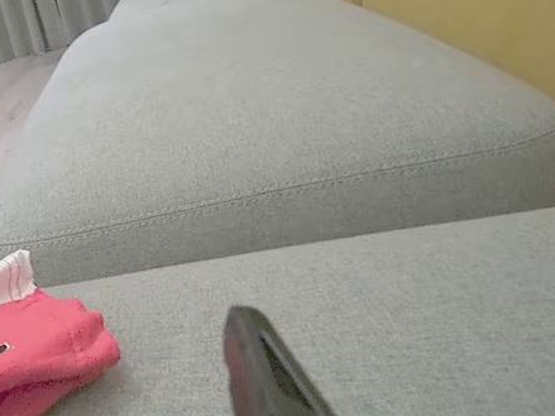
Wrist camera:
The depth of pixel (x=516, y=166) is 57.0 cm.
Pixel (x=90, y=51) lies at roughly 114.9 cm from the camera.
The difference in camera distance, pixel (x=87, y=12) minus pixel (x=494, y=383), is 308.1 cm.
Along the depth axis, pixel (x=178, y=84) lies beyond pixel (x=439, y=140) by 19.4 cm.
